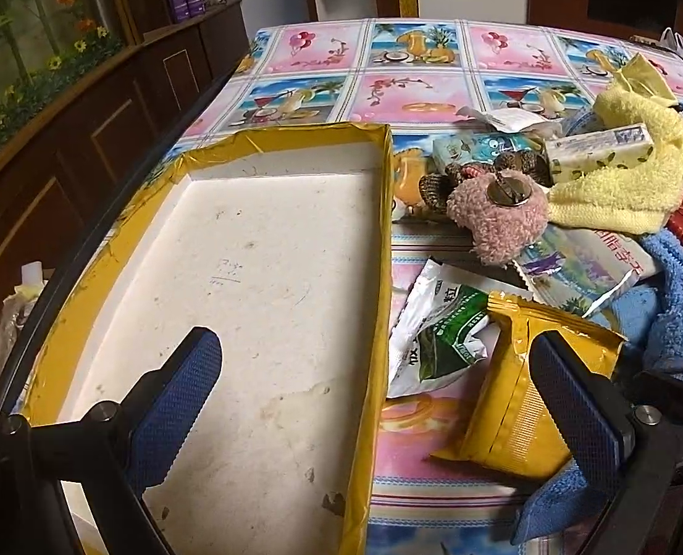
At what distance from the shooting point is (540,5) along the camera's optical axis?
3.654 ft

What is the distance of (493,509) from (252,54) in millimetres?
598

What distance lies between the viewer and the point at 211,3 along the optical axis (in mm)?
1224

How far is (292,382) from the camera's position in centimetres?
18.6

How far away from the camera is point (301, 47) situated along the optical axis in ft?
1.56

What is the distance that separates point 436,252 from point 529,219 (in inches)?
2.84

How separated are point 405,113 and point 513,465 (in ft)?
1.04

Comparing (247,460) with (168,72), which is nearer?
(247,460)

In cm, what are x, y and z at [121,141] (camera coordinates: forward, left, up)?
(102.3, 72.1, 40.9)

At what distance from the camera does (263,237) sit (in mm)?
256

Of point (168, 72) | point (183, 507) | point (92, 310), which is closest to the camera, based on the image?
point (183, 507)

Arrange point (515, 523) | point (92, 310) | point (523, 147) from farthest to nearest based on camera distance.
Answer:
1. point (523, 147)
2. point (92, 310)
3. point (515, 523)

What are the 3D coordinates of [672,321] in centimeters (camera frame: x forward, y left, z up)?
(12.6, -15.0, -2.6)

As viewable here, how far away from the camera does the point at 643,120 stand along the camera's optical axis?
0.18 m

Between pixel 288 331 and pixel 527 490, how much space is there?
0.476 feet

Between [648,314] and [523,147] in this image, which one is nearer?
[648,314]

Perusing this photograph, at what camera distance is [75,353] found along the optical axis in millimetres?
191

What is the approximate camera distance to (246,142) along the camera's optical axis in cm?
27.9

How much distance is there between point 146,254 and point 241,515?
0.647 feet

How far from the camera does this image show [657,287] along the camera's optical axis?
14.9 cm

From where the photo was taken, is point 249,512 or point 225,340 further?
point 225,340

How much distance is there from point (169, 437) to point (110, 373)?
0.16 metres

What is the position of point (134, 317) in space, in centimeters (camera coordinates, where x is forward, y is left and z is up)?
(22.5, 13.7, -3.0)
